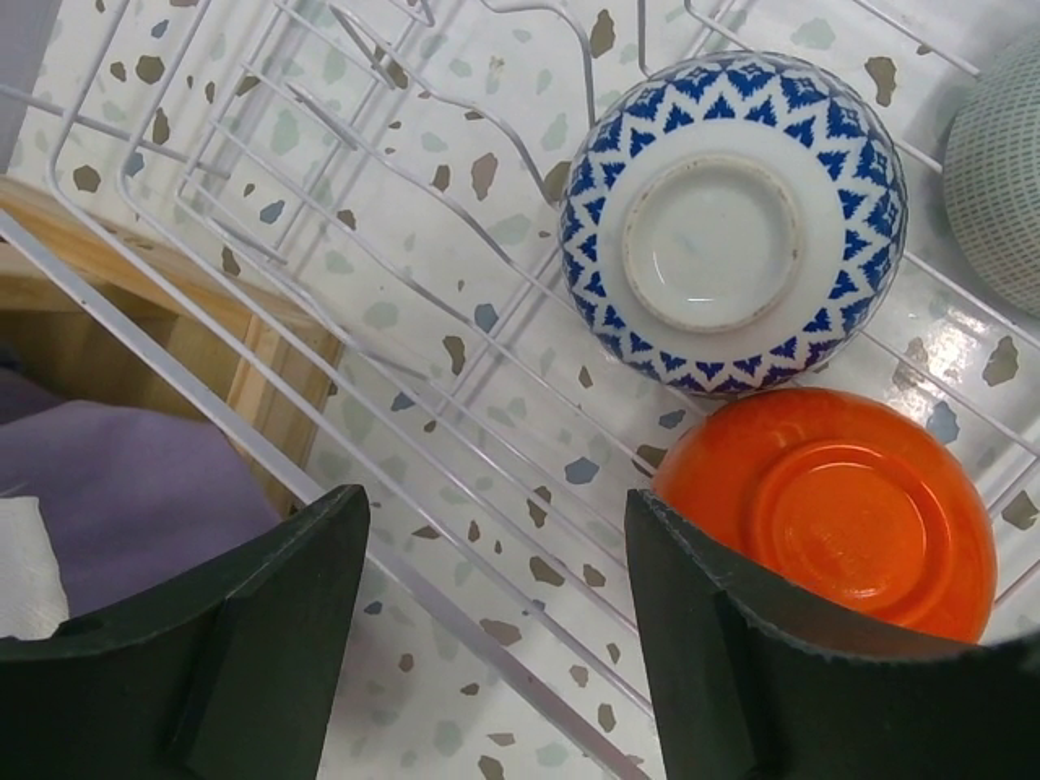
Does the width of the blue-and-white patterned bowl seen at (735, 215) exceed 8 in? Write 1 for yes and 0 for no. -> 0
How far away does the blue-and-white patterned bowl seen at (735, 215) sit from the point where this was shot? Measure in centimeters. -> 17.2
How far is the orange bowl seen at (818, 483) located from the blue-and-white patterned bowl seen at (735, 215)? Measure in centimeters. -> 7.7
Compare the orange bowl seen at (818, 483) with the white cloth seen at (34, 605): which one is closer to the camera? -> white cloth
